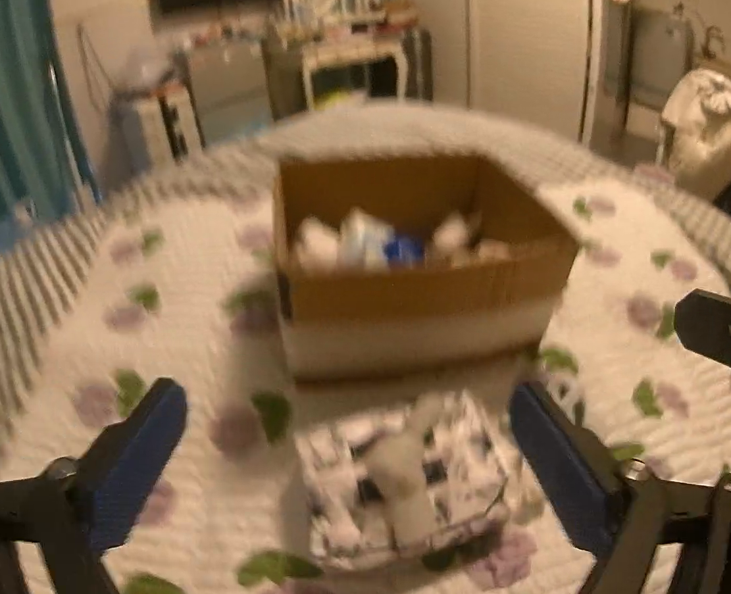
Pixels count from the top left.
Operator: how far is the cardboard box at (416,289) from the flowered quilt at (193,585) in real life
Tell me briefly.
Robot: They're about 24.1 centimeters apart.
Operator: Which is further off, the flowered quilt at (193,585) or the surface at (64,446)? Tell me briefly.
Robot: Looks like the surface at (64,446).
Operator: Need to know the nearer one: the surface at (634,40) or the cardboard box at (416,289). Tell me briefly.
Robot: The cardboard box at (416,289) is nearer.
